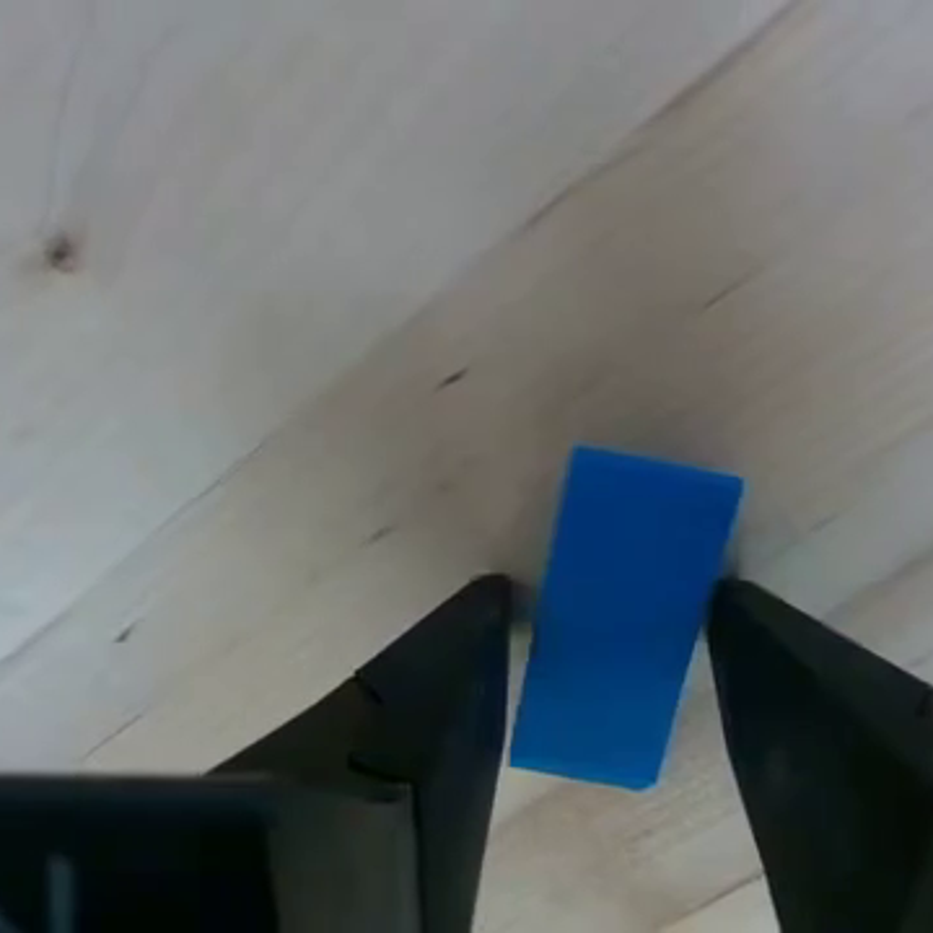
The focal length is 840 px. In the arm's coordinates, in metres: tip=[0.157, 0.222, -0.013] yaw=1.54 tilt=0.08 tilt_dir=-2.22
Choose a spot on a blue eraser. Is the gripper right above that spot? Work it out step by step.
Blue eraser: pixel (628, 618)
Spot straight below the gripper: (615, 621)
Gap right in the picture ≈ 0.001 m
Gap up in the picture ≈ 0.006 m
Picture right, in the arm's axes = (cos(yaw), sin(yaw)) = (cos(1.54), sin(1.54)) = (0.031, 1.000)
Picture up, in the arm's axes = (-sin(yaw), cos(yaw)) = (-1.000, 0.031)
Move = gap right * picture right + gap up * picture up = 0.001 * (0.031, 1.000) + 0.006 * (-1.000, 0.031) = (-0.006, 0.001) m
Target = tip + move = (0.157, 0.222) + (-0.006, 0.001) = (0.151, 0.223) m
Distance to move = sqrt((-0.006)^2 + 0.001^2) = 0.006 m
Lined up (within 0.02 m)? 0.006 < 0.02, so yes
